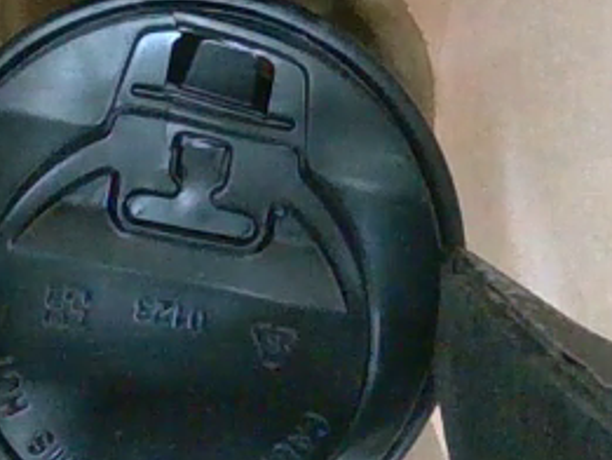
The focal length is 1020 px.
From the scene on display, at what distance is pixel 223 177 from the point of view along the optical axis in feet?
0.448

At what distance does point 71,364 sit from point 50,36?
0.153ft

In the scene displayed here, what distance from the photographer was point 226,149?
0.444 ft

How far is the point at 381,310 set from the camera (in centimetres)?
14.4

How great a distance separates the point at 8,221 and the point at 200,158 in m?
0.028

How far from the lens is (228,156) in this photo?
0.445ft

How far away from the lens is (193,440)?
149 millimetres

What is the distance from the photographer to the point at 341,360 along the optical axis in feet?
0.479

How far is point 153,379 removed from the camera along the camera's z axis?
0.479 ft

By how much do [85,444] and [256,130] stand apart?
53mm

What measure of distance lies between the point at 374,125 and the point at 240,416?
0.152ft

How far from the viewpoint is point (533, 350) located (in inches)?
4.32

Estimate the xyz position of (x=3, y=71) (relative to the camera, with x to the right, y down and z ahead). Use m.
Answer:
(-0.040, -0.021, 0.131)

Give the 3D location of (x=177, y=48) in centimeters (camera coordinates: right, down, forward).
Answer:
(-1.7, -2.4, 13.2)

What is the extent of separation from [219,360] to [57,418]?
0.082 feet

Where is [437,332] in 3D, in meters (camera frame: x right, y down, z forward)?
(0.018, 0.014, 0.146)

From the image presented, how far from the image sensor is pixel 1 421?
5.68 inches
